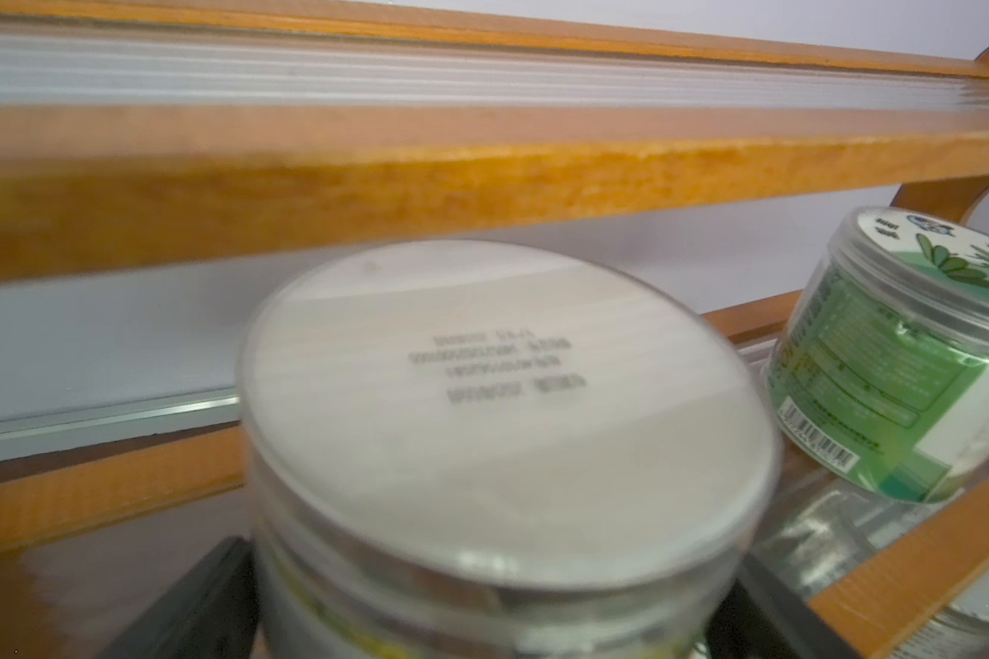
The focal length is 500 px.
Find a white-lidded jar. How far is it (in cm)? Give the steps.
Position in the image: (500, 419)
Edges: (248, 456), (780, 456)
Size in pixels = 780 - 248 = 532 px
True size ~ 8.0 cm
Depth = focal length * true size / size in pixels = 500 * 8.0 / 532 = 7.5 cm
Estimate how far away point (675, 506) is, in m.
0.070
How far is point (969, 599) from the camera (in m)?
0.214
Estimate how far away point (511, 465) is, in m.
0.072
